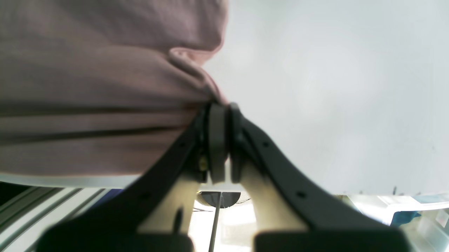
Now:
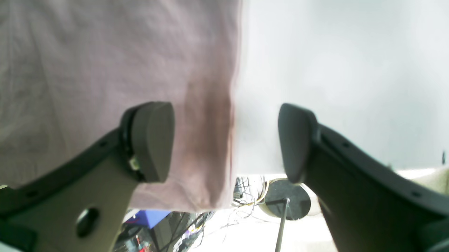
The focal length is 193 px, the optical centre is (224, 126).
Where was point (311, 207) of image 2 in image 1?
[241, 196]
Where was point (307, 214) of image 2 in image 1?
[236, 202]
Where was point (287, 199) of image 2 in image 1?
[221, 189]
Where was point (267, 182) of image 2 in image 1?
hidden
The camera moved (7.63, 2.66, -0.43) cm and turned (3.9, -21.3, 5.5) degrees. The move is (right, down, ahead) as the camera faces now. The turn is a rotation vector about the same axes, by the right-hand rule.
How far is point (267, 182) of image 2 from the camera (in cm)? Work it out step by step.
Match in image 1: hidden, so can't triangulate
Depth by eye ≈ 93.8 cm
